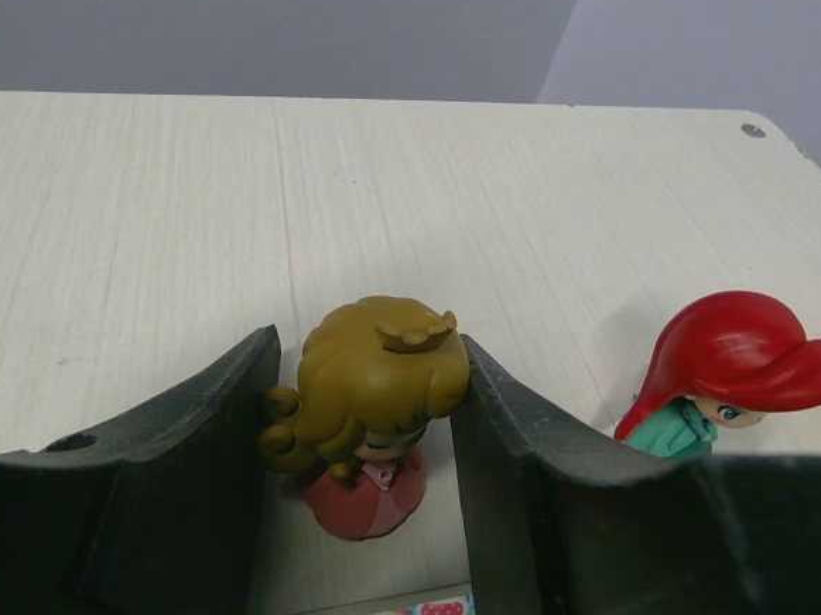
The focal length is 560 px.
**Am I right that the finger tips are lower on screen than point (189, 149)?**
Yes.

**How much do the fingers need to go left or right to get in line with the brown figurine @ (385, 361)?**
Roughly 0.6 centimeters to the right for the brown figurine @ (385, 361).

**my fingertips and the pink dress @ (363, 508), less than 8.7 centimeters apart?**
Yes.

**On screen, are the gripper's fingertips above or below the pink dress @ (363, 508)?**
The gripper's fingertips appear above the pink dress @ (363, 508) in the image.

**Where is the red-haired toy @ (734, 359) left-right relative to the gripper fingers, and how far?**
From here, 8.7 centimeters to the right.

